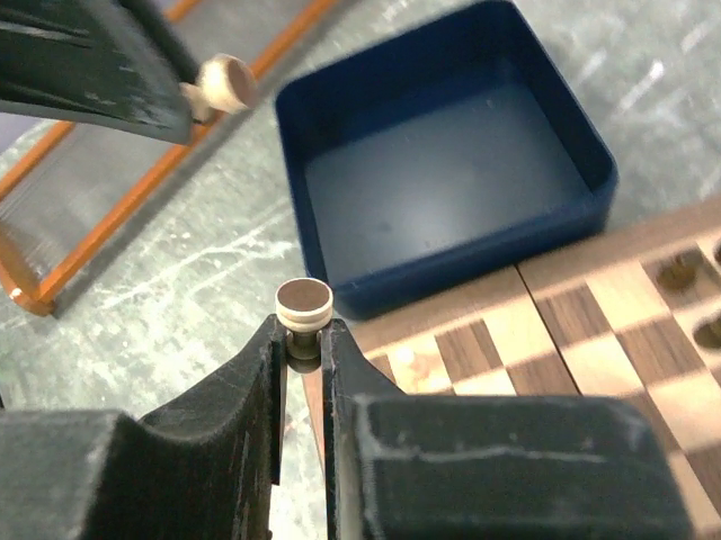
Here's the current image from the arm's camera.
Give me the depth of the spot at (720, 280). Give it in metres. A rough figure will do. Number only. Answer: 0.26
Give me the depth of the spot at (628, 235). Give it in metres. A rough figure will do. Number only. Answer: 0.28
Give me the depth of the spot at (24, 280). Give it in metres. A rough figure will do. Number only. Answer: 0.41
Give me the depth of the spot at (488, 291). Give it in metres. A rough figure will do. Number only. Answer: 0.29
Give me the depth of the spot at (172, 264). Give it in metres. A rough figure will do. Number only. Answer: 0.40
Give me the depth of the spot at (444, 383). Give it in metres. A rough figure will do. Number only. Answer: 0.28
